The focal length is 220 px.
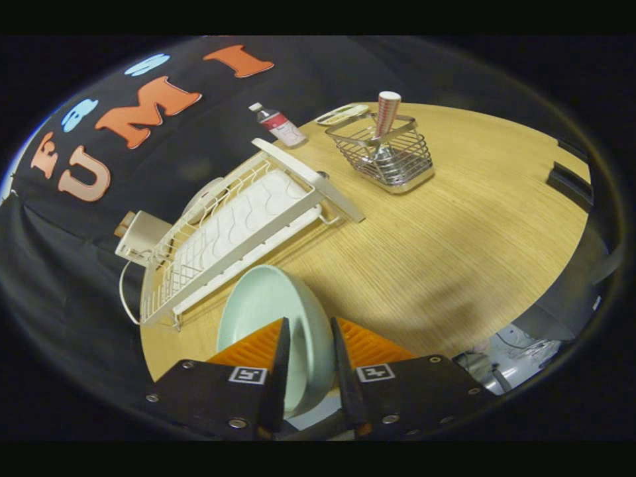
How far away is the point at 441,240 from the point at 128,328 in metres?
1.16

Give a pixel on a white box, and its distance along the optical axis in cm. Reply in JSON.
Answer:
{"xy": [140, 237], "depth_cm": 45.9}

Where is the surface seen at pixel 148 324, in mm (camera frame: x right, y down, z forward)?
(-308, 179, 276)

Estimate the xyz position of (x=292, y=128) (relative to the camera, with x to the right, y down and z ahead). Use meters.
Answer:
(-0.055, -0.301, 0.454)

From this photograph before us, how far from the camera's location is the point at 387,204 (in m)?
0.26

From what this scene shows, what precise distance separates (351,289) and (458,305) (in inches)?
4.65

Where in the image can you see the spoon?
(387, 114)

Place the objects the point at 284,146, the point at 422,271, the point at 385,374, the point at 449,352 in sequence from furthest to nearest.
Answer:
the point at 284,146, the point at 422,271, the point at 449,352, the point at 385,374

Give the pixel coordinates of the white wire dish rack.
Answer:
[238,228]

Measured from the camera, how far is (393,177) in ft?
0.77

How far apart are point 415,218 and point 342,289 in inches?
4.88

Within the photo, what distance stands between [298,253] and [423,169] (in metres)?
0.21

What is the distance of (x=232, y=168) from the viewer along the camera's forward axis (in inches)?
27.76

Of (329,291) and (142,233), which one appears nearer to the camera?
(329,291)

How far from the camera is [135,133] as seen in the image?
1.444 ft

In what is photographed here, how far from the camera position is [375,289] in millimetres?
218

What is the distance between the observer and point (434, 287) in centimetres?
18.7

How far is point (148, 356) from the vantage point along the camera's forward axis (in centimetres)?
36.4

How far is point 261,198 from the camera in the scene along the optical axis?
40.0 cm

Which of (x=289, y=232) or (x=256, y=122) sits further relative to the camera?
(x=256, y=122)

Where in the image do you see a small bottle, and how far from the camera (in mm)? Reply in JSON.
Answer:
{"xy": [279, 125], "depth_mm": 446}

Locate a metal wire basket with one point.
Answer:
(390, 156)

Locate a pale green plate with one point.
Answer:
(267,312)
